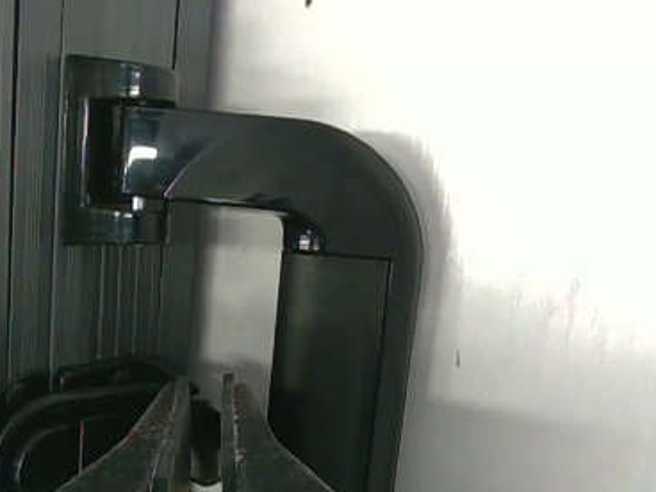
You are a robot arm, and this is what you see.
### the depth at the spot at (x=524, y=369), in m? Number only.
0.138

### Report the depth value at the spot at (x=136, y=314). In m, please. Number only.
0.161

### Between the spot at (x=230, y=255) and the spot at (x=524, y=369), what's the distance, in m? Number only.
0.084

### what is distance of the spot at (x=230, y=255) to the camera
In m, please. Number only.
0.188

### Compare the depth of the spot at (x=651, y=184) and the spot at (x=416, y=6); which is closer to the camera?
spot at (x=651, y=184)

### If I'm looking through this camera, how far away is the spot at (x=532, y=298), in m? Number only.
0.137

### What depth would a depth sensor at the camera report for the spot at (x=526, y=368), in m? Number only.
0.138

